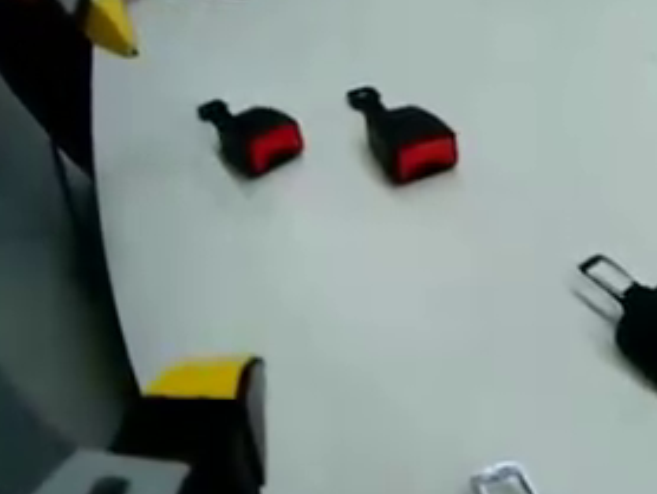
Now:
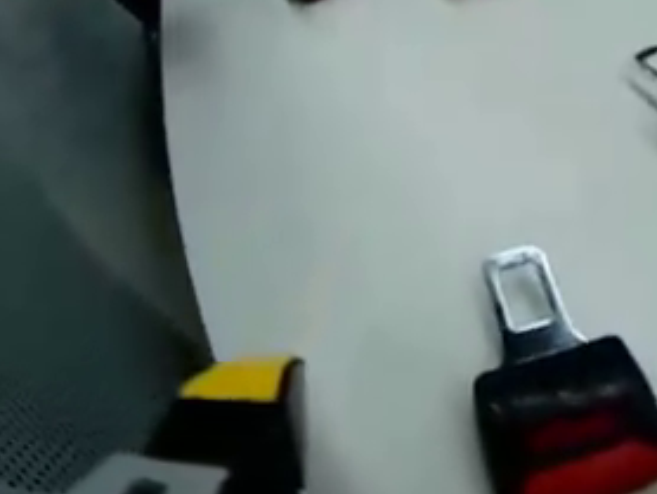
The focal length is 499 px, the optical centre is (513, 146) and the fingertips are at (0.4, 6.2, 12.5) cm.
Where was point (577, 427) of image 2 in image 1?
out of view
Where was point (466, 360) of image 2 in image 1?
out of view
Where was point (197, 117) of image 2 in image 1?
[150, 299]
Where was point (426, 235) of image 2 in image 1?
[407, 451]
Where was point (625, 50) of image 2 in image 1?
[567, 259]
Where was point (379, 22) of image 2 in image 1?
[324, 212]
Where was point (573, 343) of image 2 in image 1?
out of view
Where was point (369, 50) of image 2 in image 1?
[319, 246]
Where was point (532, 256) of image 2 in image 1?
[513, 470]
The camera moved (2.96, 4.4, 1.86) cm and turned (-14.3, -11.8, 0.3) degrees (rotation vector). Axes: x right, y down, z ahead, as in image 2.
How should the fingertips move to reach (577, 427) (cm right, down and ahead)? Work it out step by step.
Match in image 1: out of view, so can't triangulate
Depth: about 10.7 cm
Right of the camera: about 1.5 cm
Down from the camera: about 6.8 cm
Offset = (right, down, depth) - fingertips = (1.5, 6.8, 10.7) - (0.4, 6.2, 12.5) = (1.1, 0.6, -1.8) cm
Is that point where the fingertips would close? yes
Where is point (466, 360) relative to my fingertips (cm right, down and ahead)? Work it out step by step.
Match in image 1: out of view, so can't triangulate
Depth: about 15.2 cm
Right of the camera: about -1.5 cm
Down from the camera: about 7.0 cm
Offset = (right, down, depth) - fingertips = (-1.5, 7.0, 15.2) - (0.4, 6.2, 12.5) = (-1.9, 0.8, 2.7) cm
Is that point where the fingertips would close? no
